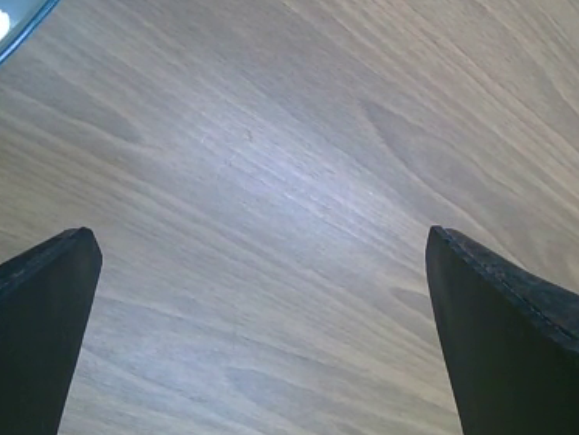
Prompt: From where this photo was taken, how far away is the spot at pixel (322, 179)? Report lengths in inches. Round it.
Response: 11 inches

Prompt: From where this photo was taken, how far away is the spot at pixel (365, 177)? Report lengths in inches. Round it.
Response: 11 inches

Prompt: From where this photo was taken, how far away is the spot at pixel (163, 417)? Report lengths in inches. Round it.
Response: 10 inches

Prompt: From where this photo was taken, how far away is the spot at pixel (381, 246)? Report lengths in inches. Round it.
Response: 12 inches

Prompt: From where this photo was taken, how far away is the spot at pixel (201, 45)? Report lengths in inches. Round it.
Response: 9 inches

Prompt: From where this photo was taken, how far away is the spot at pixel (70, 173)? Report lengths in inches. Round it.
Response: 9 inches

